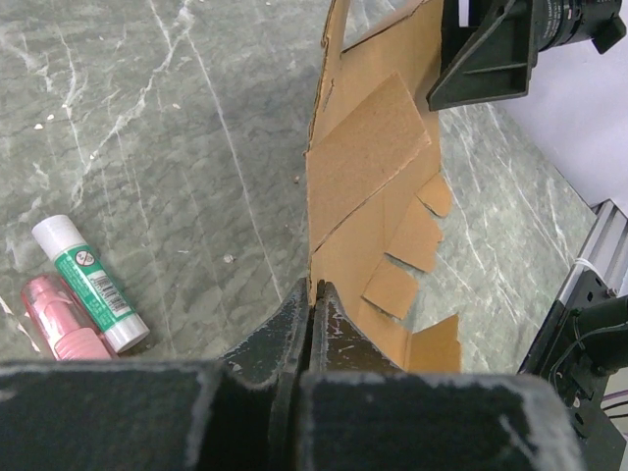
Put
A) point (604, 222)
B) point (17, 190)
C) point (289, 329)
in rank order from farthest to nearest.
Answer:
1. point (604, 222)
2. point (17, 190)
3. point (289, 329)

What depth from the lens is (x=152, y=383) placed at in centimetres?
3.4

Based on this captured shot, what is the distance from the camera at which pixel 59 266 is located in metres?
0.231

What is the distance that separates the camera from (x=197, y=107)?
34.1cm

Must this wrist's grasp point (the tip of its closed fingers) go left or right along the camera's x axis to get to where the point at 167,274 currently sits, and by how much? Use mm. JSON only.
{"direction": "left", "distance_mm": 93}

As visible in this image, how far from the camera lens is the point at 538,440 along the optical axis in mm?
30

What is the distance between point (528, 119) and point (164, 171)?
52.3 centimetres

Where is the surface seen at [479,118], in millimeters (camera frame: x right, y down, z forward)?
(215, -152, 537)

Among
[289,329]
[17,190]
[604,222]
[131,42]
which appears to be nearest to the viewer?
[289,329]

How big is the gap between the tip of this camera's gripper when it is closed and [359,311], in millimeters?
166

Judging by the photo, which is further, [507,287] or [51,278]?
[507,287]

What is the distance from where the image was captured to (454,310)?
1.191 feet

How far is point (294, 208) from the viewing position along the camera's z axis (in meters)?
0.338

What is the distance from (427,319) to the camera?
34.5cm

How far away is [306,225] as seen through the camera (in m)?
0.335

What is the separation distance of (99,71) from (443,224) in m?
0.317

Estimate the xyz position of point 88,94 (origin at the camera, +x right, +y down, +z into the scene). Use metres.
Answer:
(-0.157, -0.098, 0.303)

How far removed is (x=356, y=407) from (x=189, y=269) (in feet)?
0.850

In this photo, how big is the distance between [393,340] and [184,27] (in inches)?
12.50

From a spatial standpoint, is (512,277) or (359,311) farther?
(512,277)

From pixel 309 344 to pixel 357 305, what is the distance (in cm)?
21.8

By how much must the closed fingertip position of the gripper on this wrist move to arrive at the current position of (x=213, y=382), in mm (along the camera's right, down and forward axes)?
(-10, -6, -114)

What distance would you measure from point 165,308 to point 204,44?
0.242 meters

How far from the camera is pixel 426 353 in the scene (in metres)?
0.315

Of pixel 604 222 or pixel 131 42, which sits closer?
pixel 131 42

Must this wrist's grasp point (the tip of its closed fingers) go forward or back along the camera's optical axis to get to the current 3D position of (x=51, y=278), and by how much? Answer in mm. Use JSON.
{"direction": "forward", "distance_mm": 82}

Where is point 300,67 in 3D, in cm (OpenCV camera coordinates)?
(-1.2, -16.7, 42.1)
